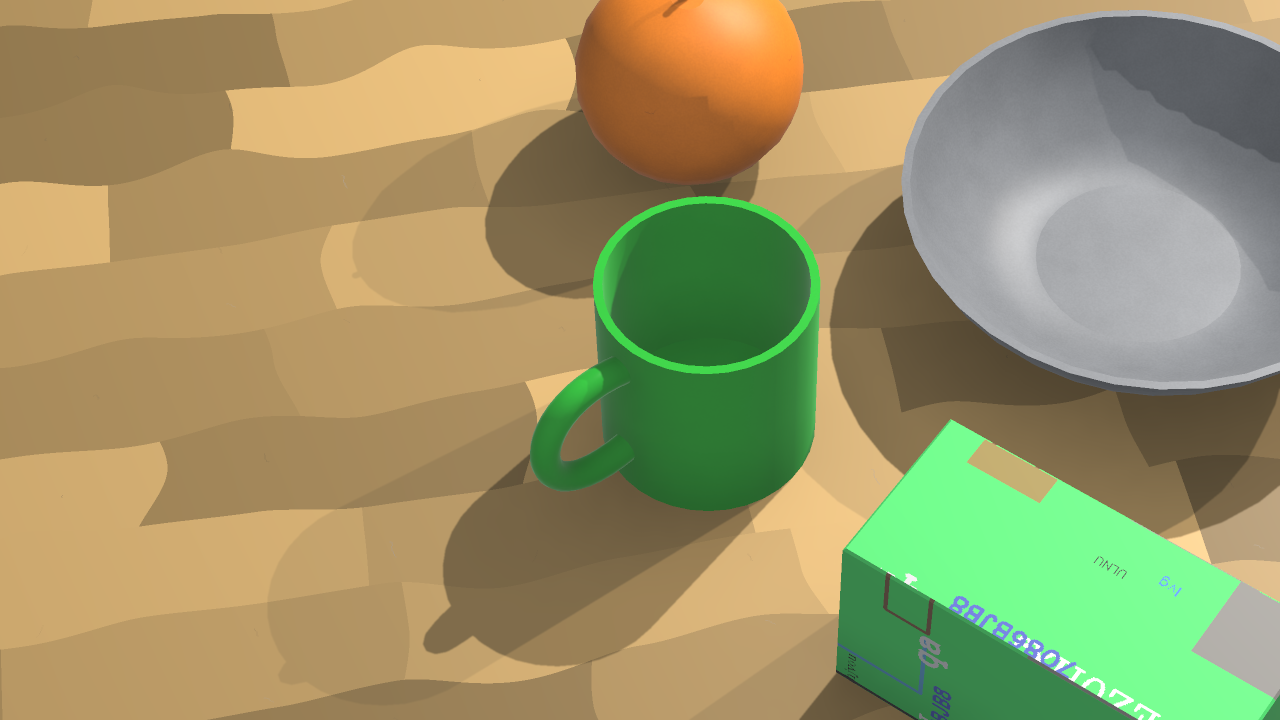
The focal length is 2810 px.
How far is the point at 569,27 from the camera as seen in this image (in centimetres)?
107.3

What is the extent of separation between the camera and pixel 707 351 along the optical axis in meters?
0.972

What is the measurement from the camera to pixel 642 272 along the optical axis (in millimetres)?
935

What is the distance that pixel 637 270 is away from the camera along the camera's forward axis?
0.932m

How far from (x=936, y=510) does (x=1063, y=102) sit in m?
0.227

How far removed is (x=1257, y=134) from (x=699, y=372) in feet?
0.835

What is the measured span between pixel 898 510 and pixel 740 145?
0.186 m

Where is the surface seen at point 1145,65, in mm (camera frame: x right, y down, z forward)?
(183, -106, 1016)

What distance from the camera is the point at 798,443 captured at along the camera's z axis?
93.3 centimetres

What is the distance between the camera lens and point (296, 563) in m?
0.929

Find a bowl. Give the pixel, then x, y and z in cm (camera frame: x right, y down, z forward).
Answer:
(1110, 199), at (16.9, -5.8, 100.8)

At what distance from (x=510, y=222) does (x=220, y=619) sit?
18.9 cm

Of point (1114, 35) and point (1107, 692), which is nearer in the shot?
point (1107, 692)

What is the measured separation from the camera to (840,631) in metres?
0.877

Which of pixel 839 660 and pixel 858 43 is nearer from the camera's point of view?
pixel 839 660

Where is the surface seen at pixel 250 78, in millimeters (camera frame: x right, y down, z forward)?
(-147, -106, 1061)

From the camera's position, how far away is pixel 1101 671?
81.2 cm

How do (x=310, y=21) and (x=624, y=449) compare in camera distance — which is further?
(x=310, y=21)
